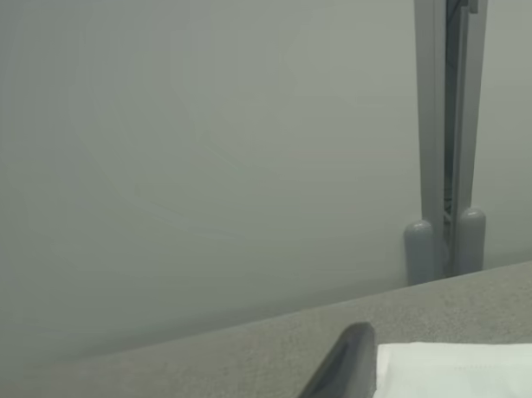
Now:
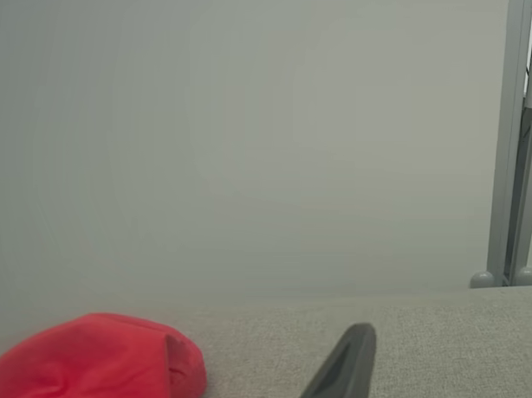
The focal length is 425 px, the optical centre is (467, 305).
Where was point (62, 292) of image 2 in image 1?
out of view
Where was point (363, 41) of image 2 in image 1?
out of view
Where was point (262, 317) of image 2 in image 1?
out of view
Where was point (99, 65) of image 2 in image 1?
out of view
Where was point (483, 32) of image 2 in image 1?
out of view
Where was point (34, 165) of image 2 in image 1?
out of view
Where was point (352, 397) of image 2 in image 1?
on the gripper
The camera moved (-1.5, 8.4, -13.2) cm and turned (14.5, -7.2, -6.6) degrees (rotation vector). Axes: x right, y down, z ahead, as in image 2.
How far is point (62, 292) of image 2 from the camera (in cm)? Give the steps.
Same point in image 1: out of view, so can't triangulate
Depth by eye: about 60.3 cm
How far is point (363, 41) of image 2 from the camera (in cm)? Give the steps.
Same point in image 1: out of view, so can't triangulate
Depth by eye: about 50.7 cm
